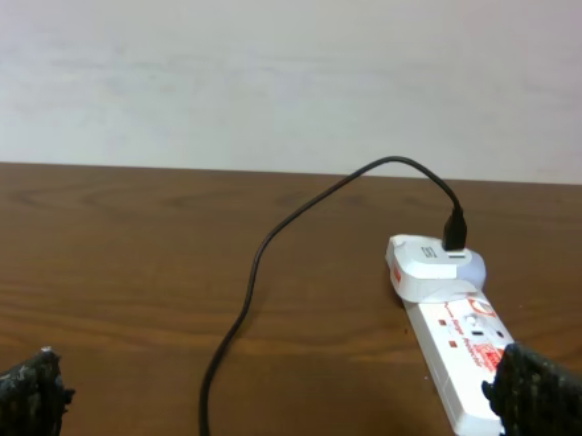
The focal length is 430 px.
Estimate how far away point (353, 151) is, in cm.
60.0
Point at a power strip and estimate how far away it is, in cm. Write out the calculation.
Pixel: (463, 336)
Endpoints: (422, 348), (497, 316)
Apparent size = √((497 - 422)² + (348 - 316)²) = 82 px
Physical size ≈ 6.2 cm
Distance = focal length · physical size / apparent size = 430 · 6.2 / 82 = 32.5 cm
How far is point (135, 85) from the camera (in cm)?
55.3
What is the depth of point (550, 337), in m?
0.340
